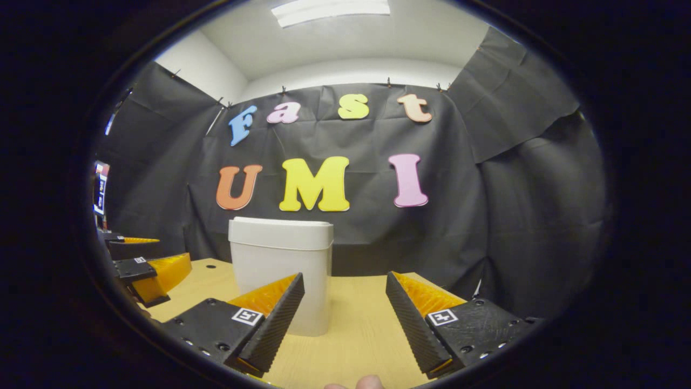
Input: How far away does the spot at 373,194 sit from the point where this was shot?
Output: Around 80.8 cm.
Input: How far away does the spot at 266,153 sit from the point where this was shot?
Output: Around 90.4 cm.
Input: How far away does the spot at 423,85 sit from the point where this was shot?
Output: Around 96.7 cm.
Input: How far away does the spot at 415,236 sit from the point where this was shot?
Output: Around 75.4 cm.
